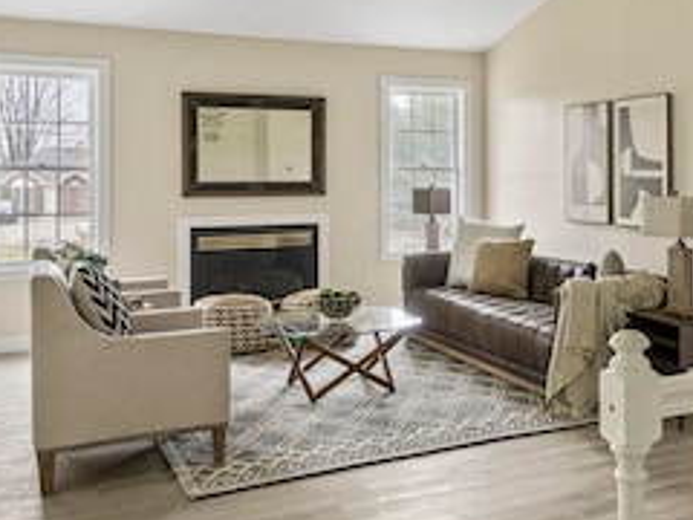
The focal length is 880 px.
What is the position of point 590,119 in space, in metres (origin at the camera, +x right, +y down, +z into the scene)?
(1.82, -1.04, 6.31)

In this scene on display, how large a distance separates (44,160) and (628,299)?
4700 millimetres

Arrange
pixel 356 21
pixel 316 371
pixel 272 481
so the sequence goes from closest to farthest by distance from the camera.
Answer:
1. pixel 272 481
2. pixel 316 371
3. pixel 356 21

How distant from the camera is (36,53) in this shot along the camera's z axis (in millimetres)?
7166

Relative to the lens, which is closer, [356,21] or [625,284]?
[625,284]

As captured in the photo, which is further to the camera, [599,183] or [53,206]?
[53,206]

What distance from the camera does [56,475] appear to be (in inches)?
169

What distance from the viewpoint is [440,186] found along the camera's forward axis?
26.6 feet

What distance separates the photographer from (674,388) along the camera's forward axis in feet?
5.08

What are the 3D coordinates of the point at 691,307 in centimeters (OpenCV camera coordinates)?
(188, 27, 458)

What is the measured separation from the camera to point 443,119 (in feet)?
26.8

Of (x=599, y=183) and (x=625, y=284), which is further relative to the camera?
(x=599, y=183)

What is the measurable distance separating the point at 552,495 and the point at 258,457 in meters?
1.41

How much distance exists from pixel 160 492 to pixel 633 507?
9.14 ft

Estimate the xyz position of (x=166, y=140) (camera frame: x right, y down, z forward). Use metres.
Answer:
(-1.38, -0.98, 7.48)

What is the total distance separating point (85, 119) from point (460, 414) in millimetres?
4109

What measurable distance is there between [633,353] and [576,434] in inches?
121

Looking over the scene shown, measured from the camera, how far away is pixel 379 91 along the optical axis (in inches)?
311

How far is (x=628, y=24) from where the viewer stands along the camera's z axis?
587 centimetres

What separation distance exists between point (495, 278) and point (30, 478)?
321cm

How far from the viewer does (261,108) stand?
300 inches

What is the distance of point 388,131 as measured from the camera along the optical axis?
26.1ft

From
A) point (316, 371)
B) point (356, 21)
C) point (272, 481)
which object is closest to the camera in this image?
point (272, 481)
